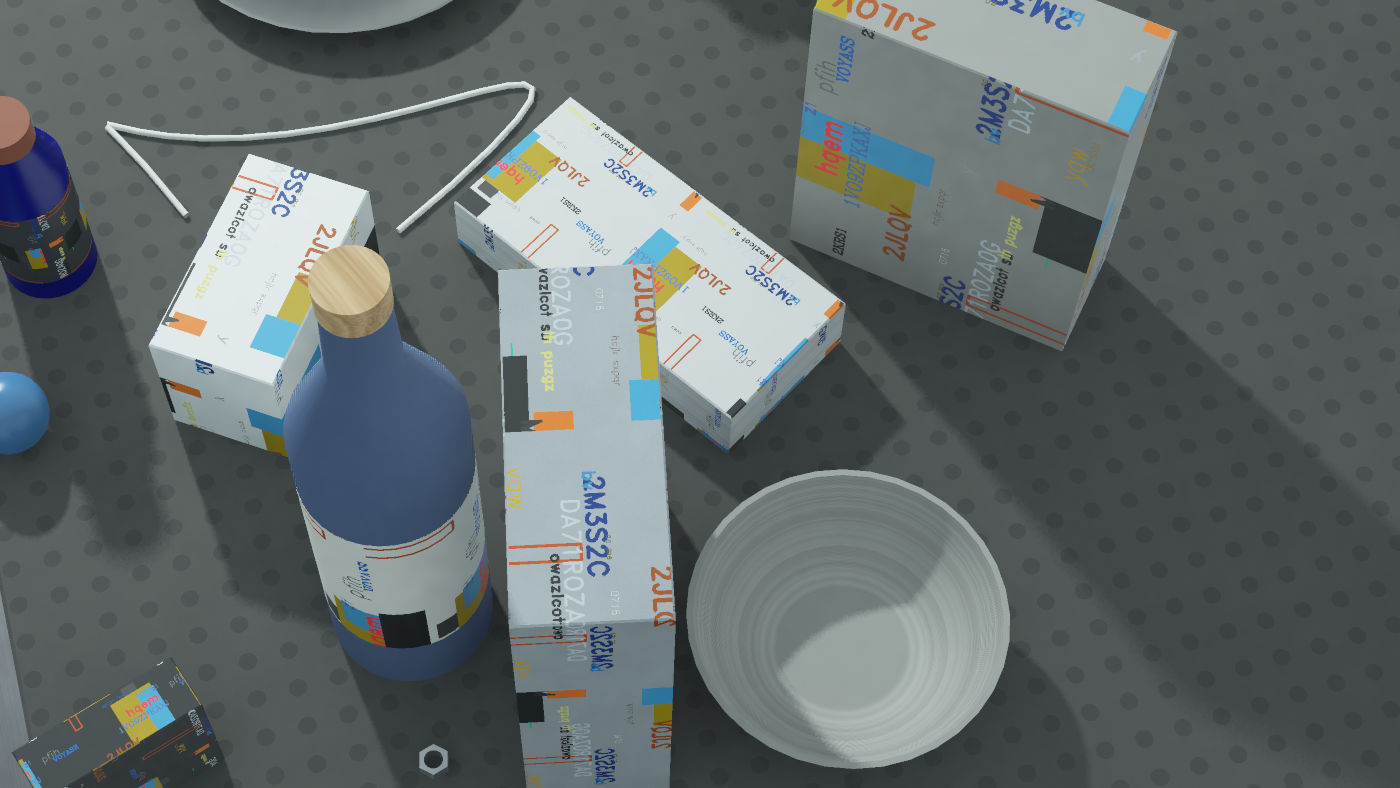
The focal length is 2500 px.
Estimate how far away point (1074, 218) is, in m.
1.155
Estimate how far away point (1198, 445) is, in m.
1.233
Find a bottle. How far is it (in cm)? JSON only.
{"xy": [387, 481], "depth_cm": 99.2}
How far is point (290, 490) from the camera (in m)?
1.209
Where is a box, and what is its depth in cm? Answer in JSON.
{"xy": [255, 301], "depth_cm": 117.1}
